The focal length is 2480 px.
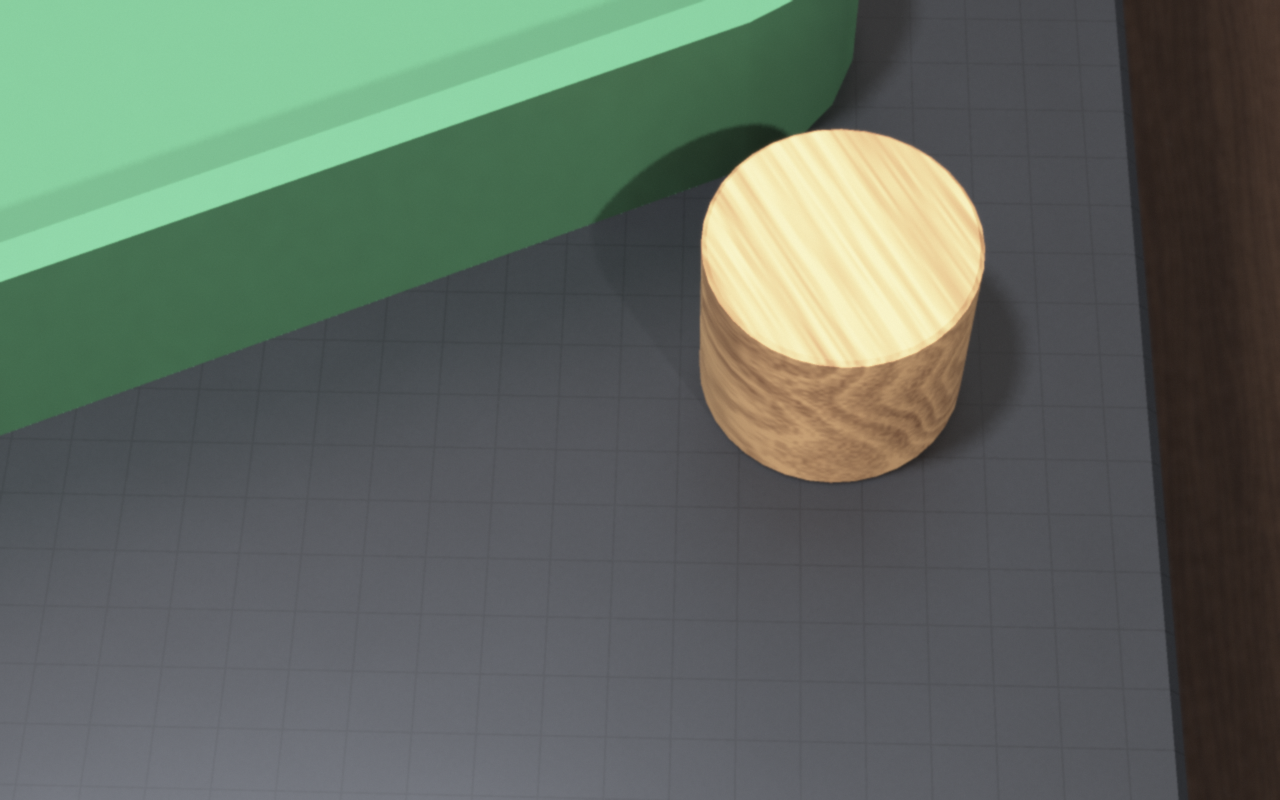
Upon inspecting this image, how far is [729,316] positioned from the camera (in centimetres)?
39.6

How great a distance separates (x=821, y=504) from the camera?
0.424m

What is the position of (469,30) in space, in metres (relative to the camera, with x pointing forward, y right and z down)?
(0.471, -0.032, -0.070)

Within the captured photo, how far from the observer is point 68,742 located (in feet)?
1.327

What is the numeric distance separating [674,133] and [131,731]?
139mm

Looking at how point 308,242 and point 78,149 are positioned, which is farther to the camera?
point 78,149

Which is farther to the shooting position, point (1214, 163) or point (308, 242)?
point (1214, 163)

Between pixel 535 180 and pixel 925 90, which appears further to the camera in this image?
pixel 925 90

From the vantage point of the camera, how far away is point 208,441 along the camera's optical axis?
1.416 feet

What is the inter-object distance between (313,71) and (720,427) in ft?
0.350

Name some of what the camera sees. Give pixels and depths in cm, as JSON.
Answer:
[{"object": "cylinder", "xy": [837, 303], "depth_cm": 39.6}]

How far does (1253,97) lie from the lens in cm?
129.6

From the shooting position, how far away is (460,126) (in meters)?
0.411

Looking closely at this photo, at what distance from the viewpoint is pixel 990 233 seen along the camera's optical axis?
450mm

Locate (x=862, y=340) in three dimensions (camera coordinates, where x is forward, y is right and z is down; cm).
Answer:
(39.2, 3.5, -0.9)

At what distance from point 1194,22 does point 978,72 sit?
0.894m

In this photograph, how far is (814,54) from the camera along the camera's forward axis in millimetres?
443

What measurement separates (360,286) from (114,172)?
5.5cm
